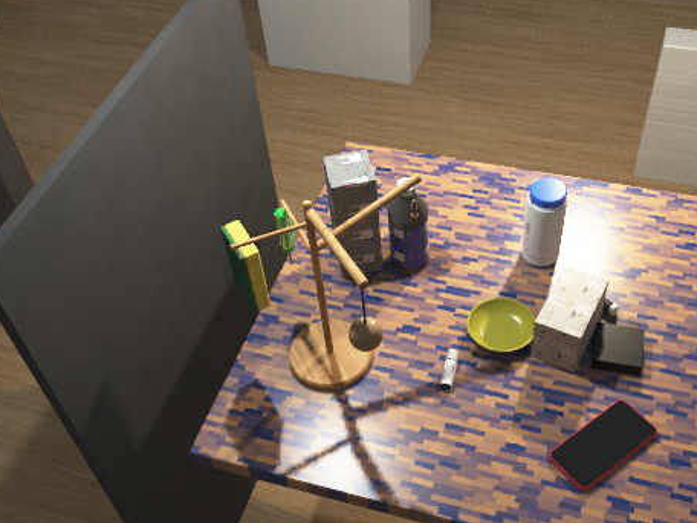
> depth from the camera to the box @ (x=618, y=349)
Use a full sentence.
Looking through the camera, the box @ (x=618, y=349) is about 1.24 m away.
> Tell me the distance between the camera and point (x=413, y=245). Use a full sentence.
In camera coordinates, point (x=413, y=245) has a depth of 1.36 m.
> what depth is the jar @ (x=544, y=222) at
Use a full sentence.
The jar @ (x=544, y=222) lies at roughly 1.31 m from the camera.
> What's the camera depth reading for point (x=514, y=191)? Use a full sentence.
The range from the camera to point (x=514, y=191) is 1.52 m.
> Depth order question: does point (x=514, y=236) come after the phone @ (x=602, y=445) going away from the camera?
yes
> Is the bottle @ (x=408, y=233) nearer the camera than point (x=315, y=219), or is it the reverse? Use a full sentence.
When the bottle @ (x=408, y=233) and point (x=315, y=219) are compared by distance to the camera, the closer is point (x=315, y=219).
